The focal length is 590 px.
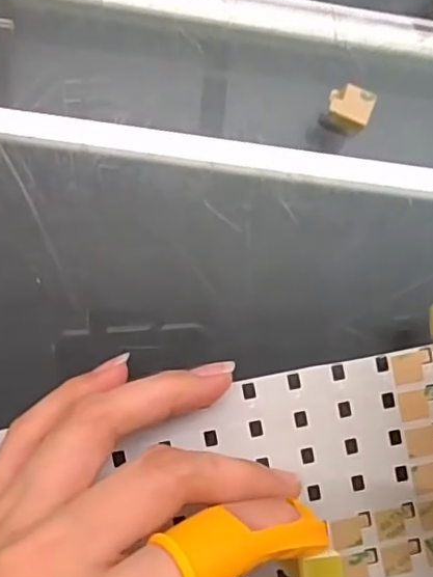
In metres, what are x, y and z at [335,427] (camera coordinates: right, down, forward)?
(0.037, 0.044, 0.188)

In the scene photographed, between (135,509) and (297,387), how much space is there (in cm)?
7.2

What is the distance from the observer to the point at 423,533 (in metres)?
0.189

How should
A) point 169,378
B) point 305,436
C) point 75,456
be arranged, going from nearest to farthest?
1. point 75,456
2. point 169,378
3. point 305,436

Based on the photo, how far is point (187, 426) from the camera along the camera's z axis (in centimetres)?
17.8

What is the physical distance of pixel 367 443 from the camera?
18.9cm

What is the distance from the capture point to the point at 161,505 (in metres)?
0.137

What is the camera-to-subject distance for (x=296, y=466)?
18.3 cm

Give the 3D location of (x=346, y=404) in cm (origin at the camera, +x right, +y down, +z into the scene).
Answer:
(4.0, 3.7, 18.9)

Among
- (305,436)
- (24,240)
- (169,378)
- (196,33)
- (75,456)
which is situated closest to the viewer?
(75,456)

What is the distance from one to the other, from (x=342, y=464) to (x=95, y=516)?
0.088 meters

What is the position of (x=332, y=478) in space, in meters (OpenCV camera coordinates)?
(0.037, 0.060, 0.185)

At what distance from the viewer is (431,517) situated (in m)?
0.190

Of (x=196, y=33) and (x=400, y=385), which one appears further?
(x=196, y=33)

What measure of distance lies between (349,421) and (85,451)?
0.087m

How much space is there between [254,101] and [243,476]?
2.924 ft

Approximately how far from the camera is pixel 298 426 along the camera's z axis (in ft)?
0.607

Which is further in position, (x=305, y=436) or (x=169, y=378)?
(x=305, y=436)

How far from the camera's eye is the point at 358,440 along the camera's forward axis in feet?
0.620

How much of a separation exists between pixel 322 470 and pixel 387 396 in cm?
3.1

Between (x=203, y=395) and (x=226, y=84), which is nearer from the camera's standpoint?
(x=203, y=395)

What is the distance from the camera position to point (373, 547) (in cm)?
18.5
